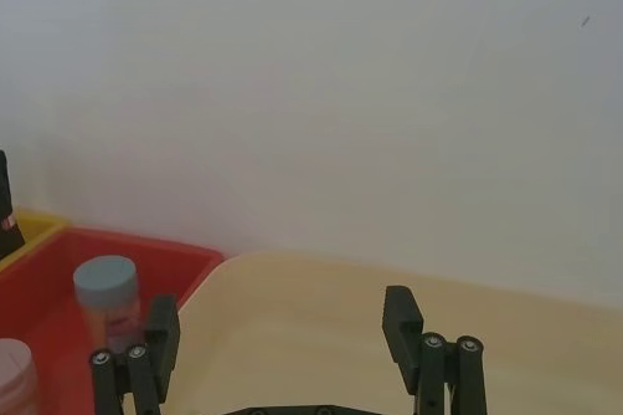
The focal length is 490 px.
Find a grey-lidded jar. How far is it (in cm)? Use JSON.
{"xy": [106, 281], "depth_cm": 38.4}
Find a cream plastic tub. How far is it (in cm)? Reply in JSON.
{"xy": [282, 326], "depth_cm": 44.7}
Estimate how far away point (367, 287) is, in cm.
42.3
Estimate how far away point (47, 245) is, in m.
0.466
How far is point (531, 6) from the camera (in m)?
0.303
